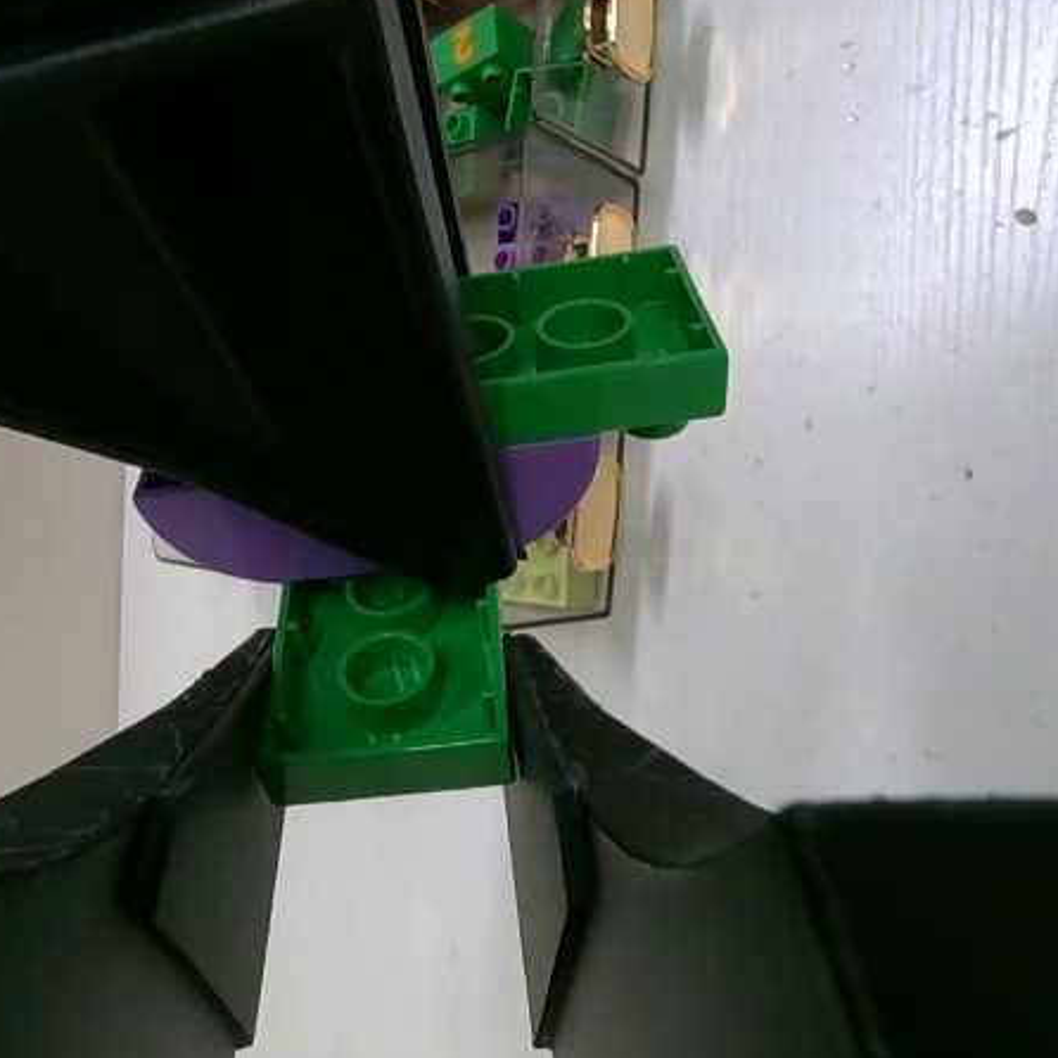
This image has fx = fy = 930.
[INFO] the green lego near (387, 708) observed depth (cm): 11.7
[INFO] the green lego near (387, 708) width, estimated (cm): 3.1
